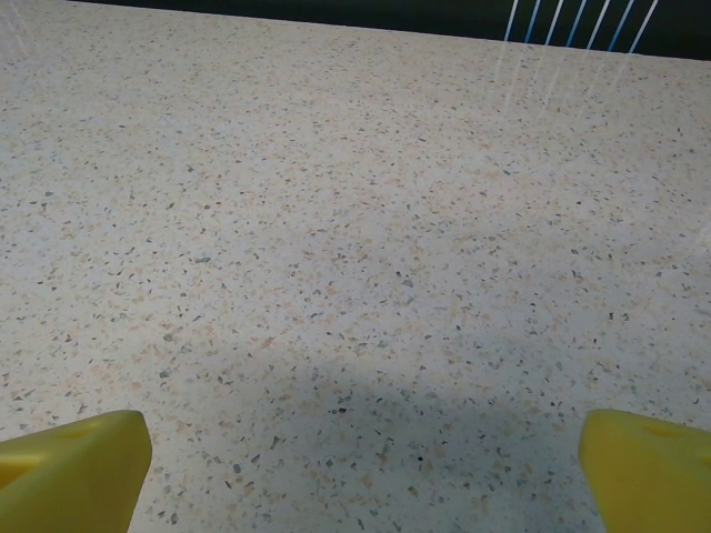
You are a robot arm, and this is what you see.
Operator: Give me the depth of pixel x=484, y=146.
Robot: Roughly 28.0 centimetres.
Operator: What's the z-distance of pixel x=571, y=392 from the camera?
Robot: 17.6 centimetres, roughly.
Operator: Now determine: pixel x=47, y=415 or pixel x=629, y=474, which is farther from the camera?
Robot: The farther one is pixel x=47, y=415.
Operator: Length of the straight line joining pixel x=629, y=474 and pixel x=571, y=392?
Robot: Roughly 10.6 centimetres in a straight line.
Operator: Can you tell if pixel x=222, y=442 is more than 40 centimetres away from the camera?
Robot: no
Operator: closer one? pixel x=27, y=488 / pixel x=118, y=386
Robot: Pixel x=27, y=488 sits closer.
